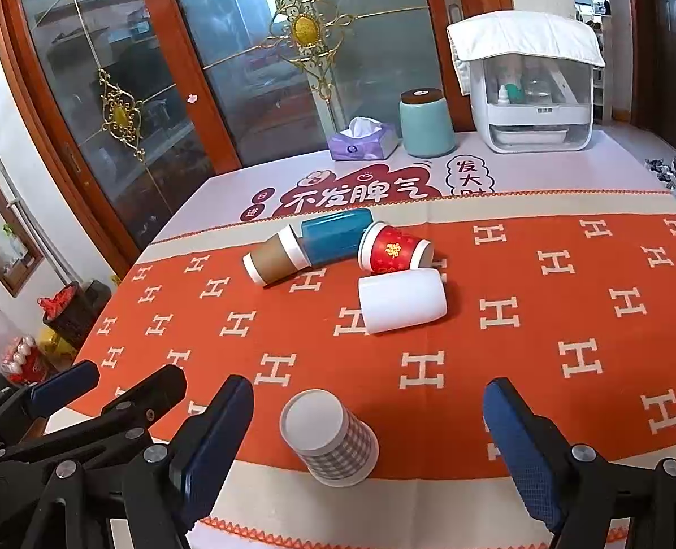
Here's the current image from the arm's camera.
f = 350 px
what depth is pixel (300, 342) at
[A] 43.9 cm
[B] 25.5 cm
[A]

What's the z-distance of pixel (339, 413) from the camera?
[A] 25.6 cm
[B] 15.1 cm
[C] 8.9 cm
[A]

Estimate depth: pixel (458, 70).
[A] 216.9 cm
[B] 69.3 cm
[C] 39.2 cm
[D] 122.6 cm
[B]

I need to know: is pixel (637, 172) over 110 cm from the camera?
[A] No
[B] Yes
[A]

